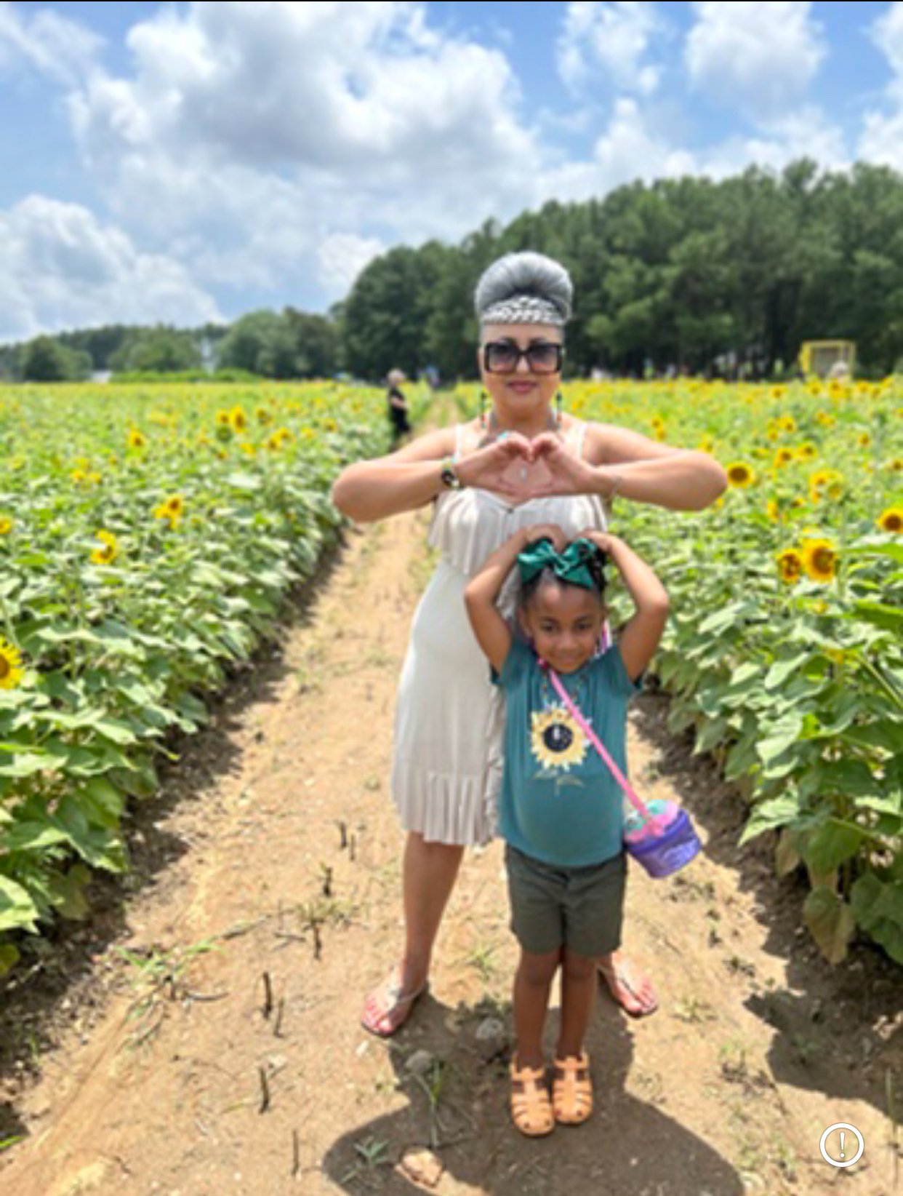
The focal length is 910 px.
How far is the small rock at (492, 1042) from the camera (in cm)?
258.2
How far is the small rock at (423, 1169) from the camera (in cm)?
218.8
